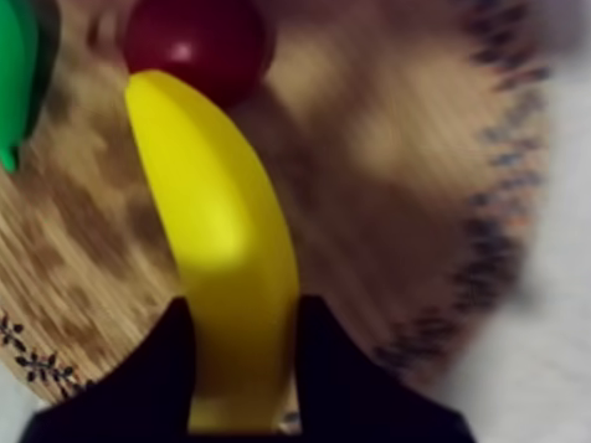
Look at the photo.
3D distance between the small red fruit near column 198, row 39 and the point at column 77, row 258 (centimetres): 12.5
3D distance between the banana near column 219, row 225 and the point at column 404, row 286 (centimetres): 9.0
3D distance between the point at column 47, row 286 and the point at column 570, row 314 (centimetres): 24.0
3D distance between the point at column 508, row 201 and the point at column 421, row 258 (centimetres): 3.8
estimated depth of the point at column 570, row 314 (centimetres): 17.7
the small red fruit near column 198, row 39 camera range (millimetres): 132
